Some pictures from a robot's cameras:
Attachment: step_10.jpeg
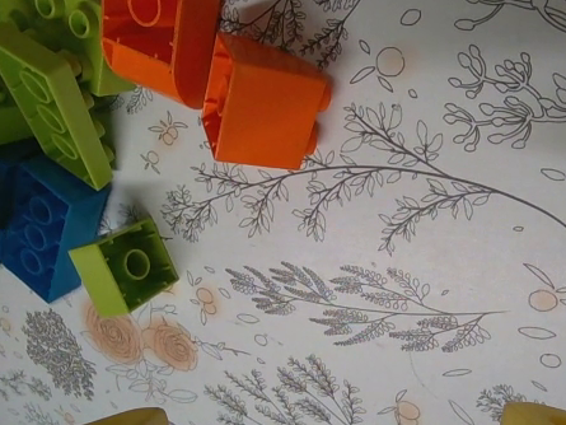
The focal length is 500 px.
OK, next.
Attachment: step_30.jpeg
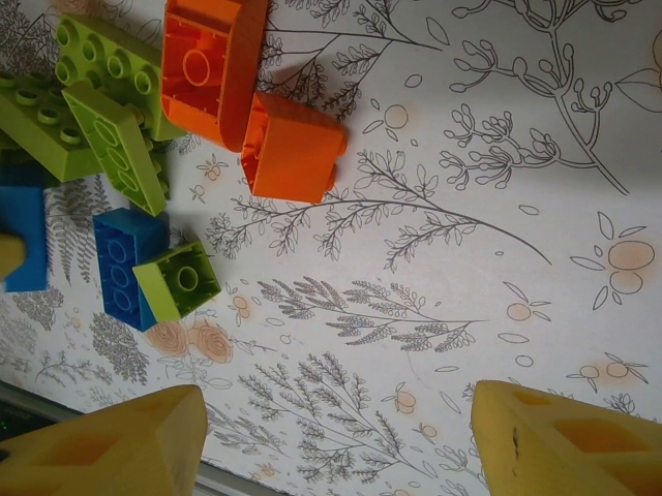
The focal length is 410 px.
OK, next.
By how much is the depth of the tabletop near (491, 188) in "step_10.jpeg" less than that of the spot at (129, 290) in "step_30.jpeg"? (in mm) 79
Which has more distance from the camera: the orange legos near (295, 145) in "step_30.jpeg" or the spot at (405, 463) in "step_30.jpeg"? spot at (405, 463) in "step_30.jpeg"
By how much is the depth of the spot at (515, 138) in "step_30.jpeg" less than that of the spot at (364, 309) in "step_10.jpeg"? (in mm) 49
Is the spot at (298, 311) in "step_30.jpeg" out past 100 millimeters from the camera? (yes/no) yes
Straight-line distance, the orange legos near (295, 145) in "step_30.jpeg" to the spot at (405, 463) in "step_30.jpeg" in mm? 175
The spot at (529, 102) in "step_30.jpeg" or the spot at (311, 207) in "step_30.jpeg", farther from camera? spot at (311, 207) in "step_30.jpeg"
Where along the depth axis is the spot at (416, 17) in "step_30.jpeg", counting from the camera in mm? 136
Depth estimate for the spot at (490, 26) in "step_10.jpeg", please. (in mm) 135
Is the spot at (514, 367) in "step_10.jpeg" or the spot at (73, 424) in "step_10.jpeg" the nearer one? spot at (514, 367) in "step_10.jpeg"
